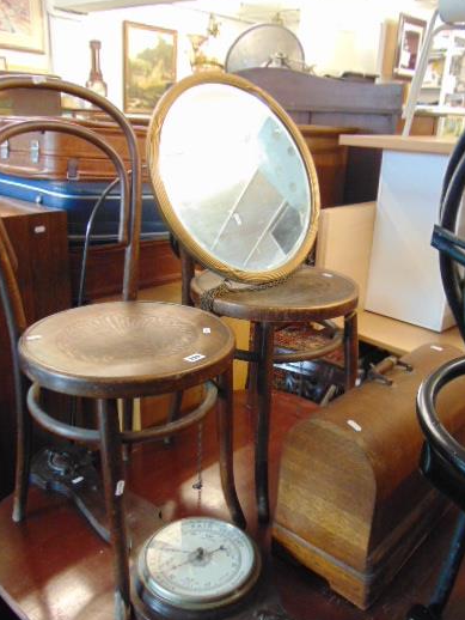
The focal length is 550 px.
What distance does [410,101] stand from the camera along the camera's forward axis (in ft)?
7.65

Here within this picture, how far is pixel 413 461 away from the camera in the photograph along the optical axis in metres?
1.11

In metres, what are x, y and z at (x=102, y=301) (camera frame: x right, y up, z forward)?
(-0.42, 0.03, 1.78)

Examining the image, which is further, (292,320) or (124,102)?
(124,102)

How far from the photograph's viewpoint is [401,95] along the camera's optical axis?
8.34 ft

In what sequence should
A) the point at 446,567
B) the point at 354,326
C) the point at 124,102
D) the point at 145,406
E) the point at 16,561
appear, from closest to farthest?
the point at 446,567
the point at 16,561
the point at 354,326
the point at 145,406
the point at 124,102

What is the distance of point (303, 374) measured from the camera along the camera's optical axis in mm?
2041

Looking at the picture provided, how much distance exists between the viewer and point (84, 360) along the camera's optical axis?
0.95 m

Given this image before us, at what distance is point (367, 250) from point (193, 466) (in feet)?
3.47

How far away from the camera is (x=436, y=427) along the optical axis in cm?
60

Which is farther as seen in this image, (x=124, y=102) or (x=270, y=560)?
(x=124, y=102)

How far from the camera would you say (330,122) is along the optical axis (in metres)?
2.90

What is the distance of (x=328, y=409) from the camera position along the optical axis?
1.11 m

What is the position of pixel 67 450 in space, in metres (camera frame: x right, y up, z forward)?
(-0.47, -0.40, 1.57)

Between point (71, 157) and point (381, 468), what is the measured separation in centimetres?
124

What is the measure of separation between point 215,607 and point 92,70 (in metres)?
6.29

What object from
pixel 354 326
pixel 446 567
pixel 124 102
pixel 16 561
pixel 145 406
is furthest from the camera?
pixel 124 102

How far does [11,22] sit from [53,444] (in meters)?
6.60

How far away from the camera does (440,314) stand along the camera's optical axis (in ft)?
6.33

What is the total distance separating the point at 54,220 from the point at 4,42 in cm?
622

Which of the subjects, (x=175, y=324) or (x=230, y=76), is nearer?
(x=175, y=324)

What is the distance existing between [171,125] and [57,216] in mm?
430

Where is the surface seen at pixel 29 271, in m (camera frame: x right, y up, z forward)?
(-0.56, 0.11, 1.52)
